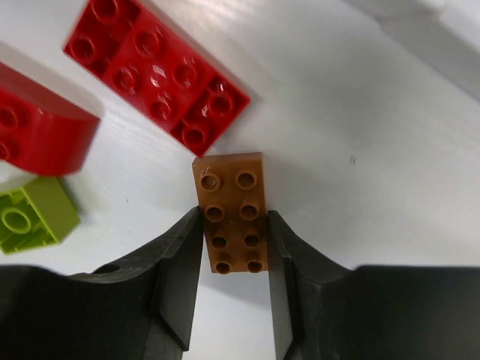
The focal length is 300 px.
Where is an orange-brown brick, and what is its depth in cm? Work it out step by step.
Position in the image: (229, 180)
Edge pixels: (203, 216), (265, 211)
Size in pixels = sqrt((265 - 203)**2 + (216 - 211)**2) = 62 px
Actual size ~ 2.9 cm
Depth = focal length * actual size / size in pixels = 300 * 2.9 / 62 = 14.0 cm
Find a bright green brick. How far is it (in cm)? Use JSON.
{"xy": [39, 215], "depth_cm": 13.0}
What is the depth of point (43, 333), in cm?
3.7
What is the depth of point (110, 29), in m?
0.101
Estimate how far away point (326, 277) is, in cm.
6.7
